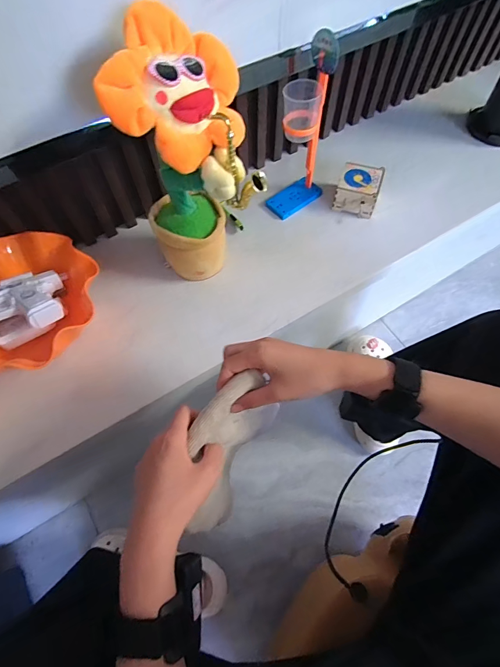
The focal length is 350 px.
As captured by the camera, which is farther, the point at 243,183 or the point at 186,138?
the point at 243,183

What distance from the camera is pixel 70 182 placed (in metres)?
0.52

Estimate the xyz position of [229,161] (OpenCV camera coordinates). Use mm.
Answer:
(-22, -188, 380)

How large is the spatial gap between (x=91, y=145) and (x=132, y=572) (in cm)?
53.1

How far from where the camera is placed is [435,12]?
0.66m

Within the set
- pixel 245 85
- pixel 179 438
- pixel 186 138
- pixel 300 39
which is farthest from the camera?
pixel 245 85

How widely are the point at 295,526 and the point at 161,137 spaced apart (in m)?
0.72

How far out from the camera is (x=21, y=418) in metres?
0.49

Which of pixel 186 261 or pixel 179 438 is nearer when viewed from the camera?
pixel 179 438

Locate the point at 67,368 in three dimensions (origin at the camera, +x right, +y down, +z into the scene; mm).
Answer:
(-274, 53, 518)

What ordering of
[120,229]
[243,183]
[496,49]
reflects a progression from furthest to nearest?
[496,49]
[120,229]
[243,183]

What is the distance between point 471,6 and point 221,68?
0.68 meters

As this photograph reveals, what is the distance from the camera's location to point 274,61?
53.4 centimetres

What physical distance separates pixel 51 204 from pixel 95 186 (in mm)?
70

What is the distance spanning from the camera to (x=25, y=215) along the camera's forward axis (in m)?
0.51

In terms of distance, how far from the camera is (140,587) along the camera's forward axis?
0.820ft

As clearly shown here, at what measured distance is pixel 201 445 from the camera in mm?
324

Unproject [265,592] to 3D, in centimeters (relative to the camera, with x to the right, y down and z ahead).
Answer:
(3.0, 49.6, 65.6)

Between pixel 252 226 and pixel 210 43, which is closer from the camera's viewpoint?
pixel 210 43

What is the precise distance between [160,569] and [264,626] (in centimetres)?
52.7

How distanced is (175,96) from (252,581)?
781 mm

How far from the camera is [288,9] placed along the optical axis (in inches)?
17.28

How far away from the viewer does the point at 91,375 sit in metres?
0.53
